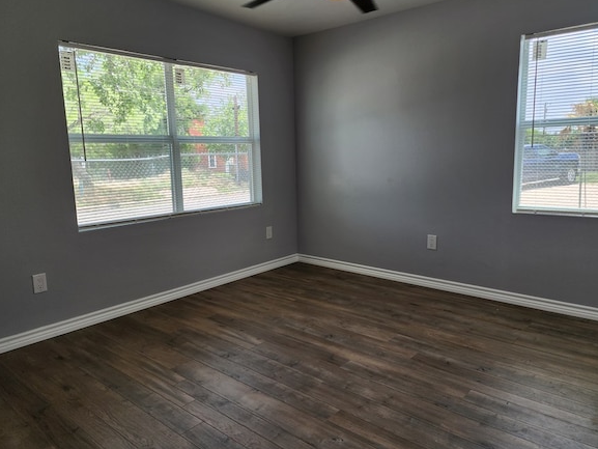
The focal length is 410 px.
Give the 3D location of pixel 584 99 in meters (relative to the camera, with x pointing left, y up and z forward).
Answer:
(-2.03, 0.89, 2.93)

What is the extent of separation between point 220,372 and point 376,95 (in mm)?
2870

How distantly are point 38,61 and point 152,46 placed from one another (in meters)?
0.87

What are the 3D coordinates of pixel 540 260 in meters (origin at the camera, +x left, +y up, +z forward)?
(-1.89, -0.28, 3.23)

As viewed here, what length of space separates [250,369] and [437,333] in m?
1.33

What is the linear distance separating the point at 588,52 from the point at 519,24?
52cm

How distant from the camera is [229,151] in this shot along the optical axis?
13.2 ft

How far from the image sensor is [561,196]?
311 cm

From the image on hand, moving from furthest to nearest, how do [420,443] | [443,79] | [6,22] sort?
[443,79]
[6,22]
[420,443]

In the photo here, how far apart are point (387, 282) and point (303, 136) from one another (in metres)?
1.85

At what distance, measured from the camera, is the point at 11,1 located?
8.28 ft

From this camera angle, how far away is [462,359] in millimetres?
2500

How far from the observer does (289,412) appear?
6.62 ft

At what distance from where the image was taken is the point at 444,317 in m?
3.13

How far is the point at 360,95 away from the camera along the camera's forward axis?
4.05 m

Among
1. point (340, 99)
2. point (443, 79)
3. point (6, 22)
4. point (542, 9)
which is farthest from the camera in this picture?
point (340, 99)

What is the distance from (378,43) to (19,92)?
296 centimetres

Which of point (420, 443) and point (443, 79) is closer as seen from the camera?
point (420, 443)

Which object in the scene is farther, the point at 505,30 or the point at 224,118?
the point at 224,118

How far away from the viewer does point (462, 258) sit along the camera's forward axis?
3.62 m

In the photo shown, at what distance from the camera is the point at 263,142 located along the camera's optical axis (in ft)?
14.1

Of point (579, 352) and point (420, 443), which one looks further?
point (579, 352)

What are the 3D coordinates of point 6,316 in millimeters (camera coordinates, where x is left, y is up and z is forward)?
(1923, -606, 2682)
